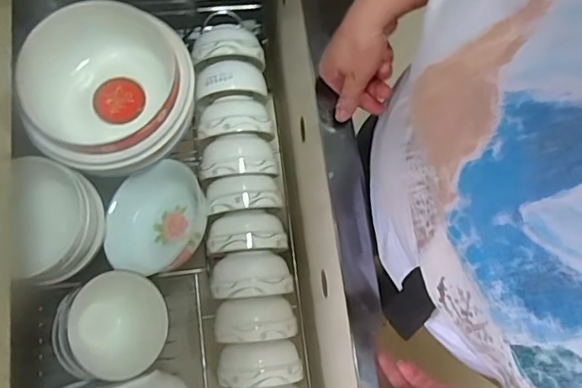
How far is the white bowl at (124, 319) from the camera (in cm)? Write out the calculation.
Edge pixels: (117, 270), (117, 381)
True size ≈ 13.2 cm
Size in the image = 381 - 270 = 111 px
Focal length ≈ 510 px
Distance from the camera = focal length * true size / size in the image = 510 * 13.2 / 111 = 60.6 cm
